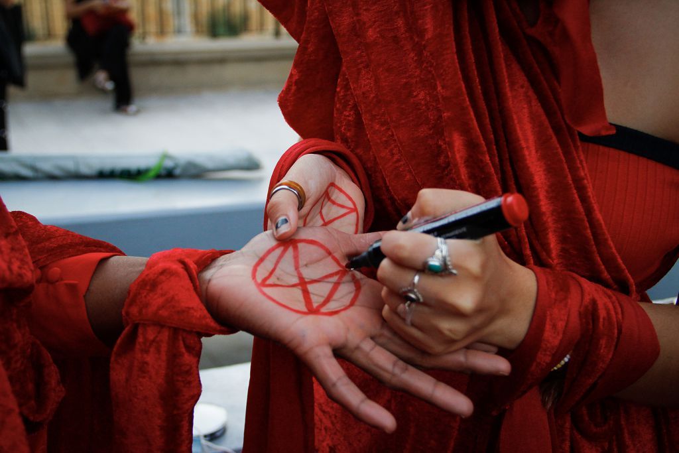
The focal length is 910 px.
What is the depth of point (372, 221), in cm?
85.4
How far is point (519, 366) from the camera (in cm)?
71.1
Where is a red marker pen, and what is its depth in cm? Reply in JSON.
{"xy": [461, 225], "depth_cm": 64.8}
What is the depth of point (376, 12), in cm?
78.4
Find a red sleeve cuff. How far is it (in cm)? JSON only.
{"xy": [66, 306], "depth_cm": 73.3}
